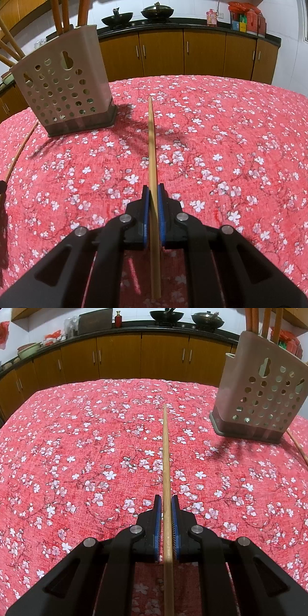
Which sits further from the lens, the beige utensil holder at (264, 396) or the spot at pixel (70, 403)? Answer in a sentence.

The spot at pixel (70, 403) is the farther one.

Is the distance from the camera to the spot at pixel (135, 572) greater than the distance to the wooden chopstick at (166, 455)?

No

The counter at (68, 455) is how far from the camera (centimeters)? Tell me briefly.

16.3 centimeters, roughly.

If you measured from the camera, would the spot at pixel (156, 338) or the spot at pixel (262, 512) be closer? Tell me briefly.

the spot at pixel (262, 512)

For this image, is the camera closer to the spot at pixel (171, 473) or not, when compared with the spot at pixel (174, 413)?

Yes

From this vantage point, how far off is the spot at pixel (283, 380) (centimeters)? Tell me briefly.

11.0 centimeters.

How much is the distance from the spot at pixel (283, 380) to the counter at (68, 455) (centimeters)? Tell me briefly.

27.8 centimeters or so.

